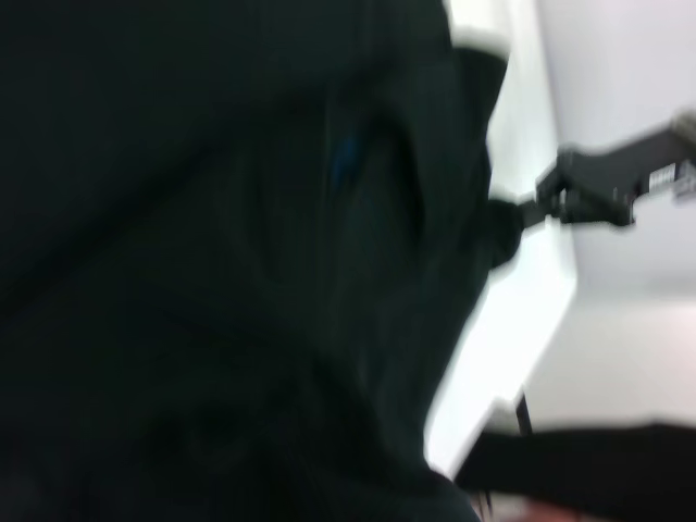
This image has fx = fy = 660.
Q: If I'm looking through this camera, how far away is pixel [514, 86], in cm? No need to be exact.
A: 70 centimetres.
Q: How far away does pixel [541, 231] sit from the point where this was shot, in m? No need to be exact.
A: 0.72 metres.
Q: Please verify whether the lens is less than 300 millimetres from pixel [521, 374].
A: Nope.
